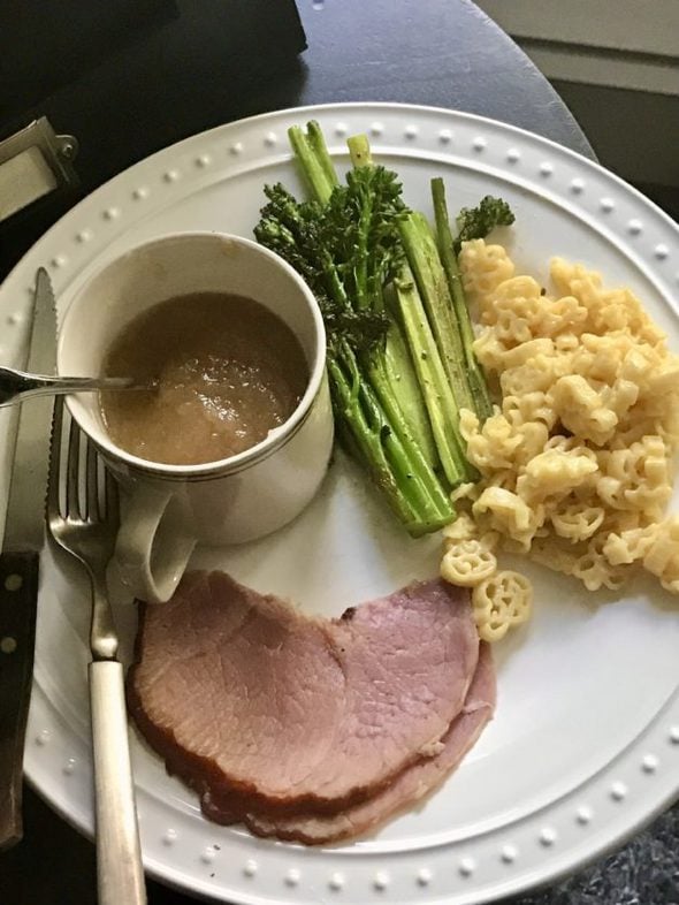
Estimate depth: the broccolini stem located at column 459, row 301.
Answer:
22.5 inches
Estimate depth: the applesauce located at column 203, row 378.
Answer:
20.7 inches
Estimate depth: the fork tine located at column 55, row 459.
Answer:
21.3 inches
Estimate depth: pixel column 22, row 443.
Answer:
21.5 inches
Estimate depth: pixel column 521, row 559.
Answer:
21.0 inches
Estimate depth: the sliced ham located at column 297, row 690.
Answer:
20.4 inches
